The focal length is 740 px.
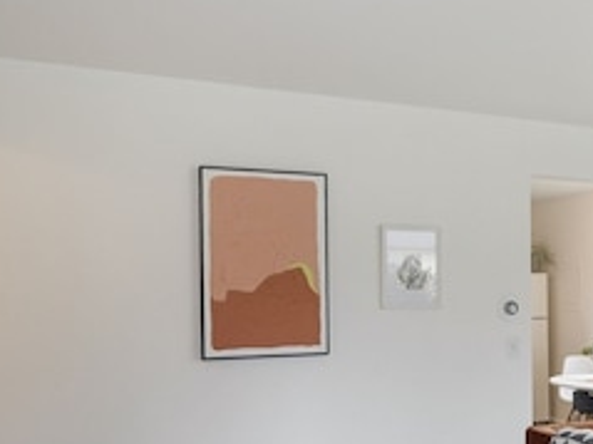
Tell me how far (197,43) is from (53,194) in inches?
38.8

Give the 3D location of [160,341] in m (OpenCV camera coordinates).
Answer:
(-0.63, 0.59, 3.73)

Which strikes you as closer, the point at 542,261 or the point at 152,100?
the point at 152,100

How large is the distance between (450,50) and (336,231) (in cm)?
118

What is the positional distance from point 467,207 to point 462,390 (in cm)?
107

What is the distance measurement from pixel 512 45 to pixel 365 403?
1992mm

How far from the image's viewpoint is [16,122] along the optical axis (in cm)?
369

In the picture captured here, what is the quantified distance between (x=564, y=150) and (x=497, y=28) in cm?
171

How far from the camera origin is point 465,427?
13.5 feet

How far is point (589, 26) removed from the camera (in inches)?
115

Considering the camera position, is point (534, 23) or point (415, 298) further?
point (415, 298)

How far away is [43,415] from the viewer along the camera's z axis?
3563mm

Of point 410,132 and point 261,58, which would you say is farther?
point 410,132

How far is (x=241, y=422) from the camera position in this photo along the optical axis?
12.4 ft

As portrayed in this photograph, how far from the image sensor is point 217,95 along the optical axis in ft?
12.9

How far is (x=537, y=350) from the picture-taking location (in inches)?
291

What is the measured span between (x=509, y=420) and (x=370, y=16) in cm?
253

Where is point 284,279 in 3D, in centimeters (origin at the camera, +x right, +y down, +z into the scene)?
(-4, 30, 388)

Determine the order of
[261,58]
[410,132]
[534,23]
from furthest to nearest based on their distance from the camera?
[410,132] → [261,58] → [534,23]

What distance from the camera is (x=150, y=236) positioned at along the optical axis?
12.4ft

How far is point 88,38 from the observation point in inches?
134

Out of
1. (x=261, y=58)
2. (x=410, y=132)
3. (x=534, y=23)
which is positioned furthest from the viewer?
(x=410, y=132)

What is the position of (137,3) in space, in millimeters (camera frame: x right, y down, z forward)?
(-554, -791, 3007)
